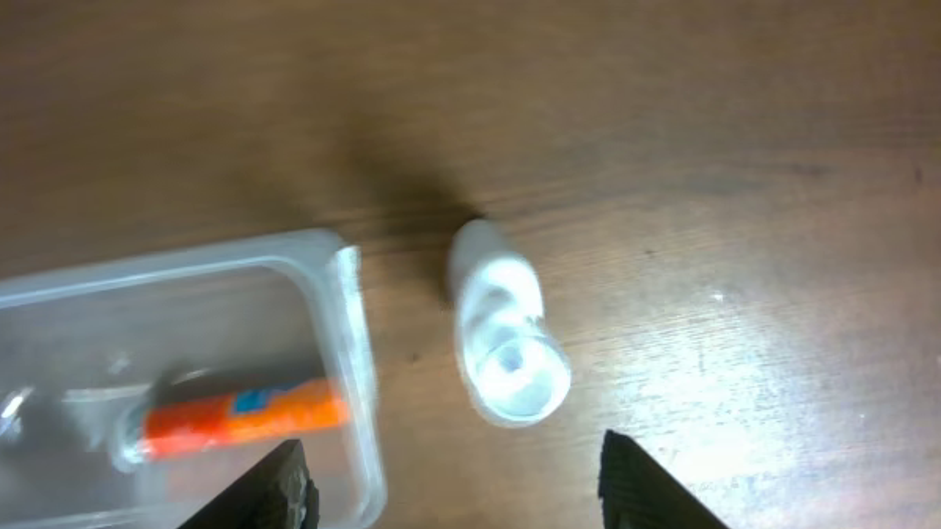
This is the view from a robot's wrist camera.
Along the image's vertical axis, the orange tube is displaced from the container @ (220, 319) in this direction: down.
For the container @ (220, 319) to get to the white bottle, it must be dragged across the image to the right.
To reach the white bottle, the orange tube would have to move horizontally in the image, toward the right.
